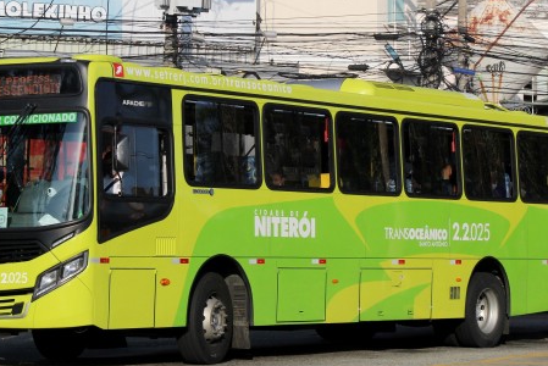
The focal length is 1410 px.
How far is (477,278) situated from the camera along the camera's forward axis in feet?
63.6

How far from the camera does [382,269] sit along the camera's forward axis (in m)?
17.8

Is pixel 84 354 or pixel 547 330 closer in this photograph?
pixel 84 354

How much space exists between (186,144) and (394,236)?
4041mm

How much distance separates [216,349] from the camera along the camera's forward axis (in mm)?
15197

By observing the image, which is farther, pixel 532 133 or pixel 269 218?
pixel 532 133

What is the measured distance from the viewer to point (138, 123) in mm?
14420

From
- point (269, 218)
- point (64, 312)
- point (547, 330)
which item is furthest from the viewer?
point (547, 330)

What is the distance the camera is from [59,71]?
1414 centimetres

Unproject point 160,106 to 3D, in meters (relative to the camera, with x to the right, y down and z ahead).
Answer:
(-1.18, -0.80, 14.73)

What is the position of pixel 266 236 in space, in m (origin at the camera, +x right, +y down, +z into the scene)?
(-0.08, 0.60, 15.94)

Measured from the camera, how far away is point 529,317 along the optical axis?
26.4 meters

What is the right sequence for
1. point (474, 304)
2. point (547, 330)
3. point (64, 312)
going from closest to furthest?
1. point (64, 312)
2. point (474, 304)
3. point (547, 330)

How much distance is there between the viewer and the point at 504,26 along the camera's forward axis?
60.2m

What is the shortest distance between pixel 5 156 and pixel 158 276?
6.46ft

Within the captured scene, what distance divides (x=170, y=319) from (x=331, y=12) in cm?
3489

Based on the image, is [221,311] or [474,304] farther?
[474,304]

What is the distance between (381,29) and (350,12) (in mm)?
1229

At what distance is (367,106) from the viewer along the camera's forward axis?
17785 mm

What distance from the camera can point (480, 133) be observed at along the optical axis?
19641 millimetres

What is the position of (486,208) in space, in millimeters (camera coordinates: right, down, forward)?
(2924, 344, 19518)

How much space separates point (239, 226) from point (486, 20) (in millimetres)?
46243

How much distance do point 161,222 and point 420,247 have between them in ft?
16.2
